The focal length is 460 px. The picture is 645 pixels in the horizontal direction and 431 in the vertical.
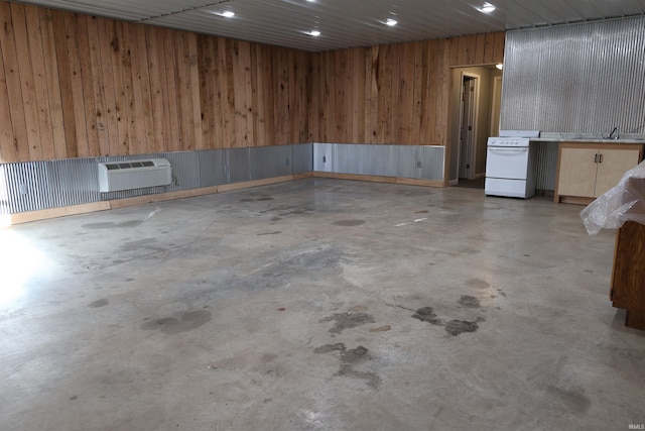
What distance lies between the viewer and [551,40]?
7.19 m

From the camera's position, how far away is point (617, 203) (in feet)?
9.23

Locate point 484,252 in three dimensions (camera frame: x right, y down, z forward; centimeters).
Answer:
(156, 36, 447)

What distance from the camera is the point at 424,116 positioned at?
29.3 ft

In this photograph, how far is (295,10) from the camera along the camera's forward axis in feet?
20.9

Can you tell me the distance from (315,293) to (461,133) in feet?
24.4

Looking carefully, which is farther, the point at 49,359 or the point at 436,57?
the point at 436,57

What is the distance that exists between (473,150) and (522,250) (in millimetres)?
6079

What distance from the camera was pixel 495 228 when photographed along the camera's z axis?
548 centimetres

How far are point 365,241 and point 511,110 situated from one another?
4.38m

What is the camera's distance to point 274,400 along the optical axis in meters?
2.13

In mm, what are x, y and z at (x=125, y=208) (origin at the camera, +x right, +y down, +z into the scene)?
(-2970, -106, 6980)

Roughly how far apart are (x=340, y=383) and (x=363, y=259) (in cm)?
207

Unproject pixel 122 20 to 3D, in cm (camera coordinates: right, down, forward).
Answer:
(-293, -285, 679)

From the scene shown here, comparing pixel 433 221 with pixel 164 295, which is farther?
pixel 433 221

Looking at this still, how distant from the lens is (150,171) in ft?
23.8

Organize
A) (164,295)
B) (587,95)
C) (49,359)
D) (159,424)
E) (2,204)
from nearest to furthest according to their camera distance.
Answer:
1. (159,424)
2. (49,359)
3. (164,295)
4. (2,204)
5. (587,95)

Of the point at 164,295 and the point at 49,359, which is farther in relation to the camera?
the point at 164,295

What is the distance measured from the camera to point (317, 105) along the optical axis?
10.4m

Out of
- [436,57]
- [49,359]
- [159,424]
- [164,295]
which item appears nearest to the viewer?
[159,424]

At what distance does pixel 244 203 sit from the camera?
7.35 m

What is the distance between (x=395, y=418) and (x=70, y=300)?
2.58 m

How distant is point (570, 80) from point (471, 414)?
21.9ft
